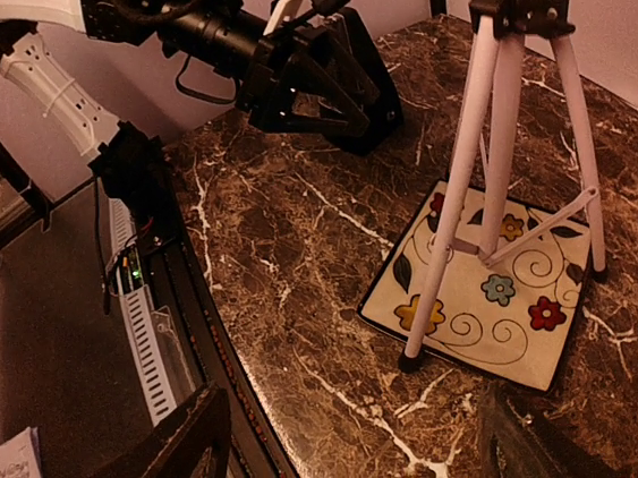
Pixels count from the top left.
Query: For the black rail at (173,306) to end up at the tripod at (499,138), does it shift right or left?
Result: right
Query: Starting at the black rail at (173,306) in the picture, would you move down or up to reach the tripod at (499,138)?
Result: up
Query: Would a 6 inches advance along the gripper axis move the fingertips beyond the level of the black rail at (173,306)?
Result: no
